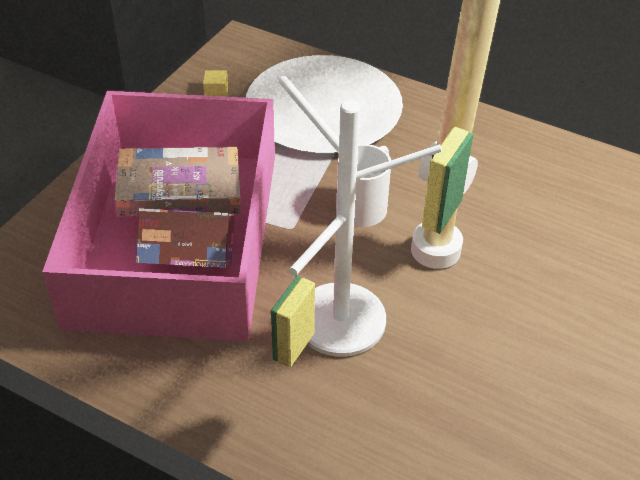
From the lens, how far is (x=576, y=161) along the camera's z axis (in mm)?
1551

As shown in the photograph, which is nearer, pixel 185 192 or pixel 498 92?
pixel 185 192

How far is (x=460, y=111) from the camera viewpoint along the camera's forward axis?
1198 mm

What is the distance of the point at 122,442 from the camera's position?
2.371ft

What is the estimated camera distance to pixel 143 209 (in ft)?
4.30

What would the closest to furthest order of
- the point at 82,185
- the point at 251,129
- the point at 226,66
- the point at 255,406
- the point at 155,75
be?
the point at 255,406
the point at 82,185
the point at 251,129
the point at 226,66
the point at 155,75

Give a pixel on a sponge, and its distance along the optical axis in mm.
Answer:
(447, 180), 1106 mm

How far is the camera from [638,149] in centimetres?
258.0

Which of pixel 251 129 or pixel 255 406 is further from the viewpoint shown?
pixel 251 129

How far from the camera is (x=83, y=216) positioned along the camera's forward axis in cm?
134.5

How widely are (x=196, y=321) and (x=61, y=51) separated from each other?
165.1cm

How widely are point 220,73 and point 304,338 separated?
2.267 feet

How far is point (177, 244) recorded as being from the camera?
1311mm

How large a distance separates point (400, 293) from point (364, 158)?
0.742 feet

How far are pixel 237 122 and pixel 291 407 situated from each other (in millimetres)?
495

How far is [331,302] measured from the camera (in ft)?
4.32

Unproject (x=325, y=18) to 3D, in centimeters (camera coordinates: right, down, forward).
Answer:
(1.8, -70.6, 300.5)

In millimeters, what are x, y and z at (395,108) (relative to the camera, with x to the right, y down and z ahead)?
(129, -225, 1610)
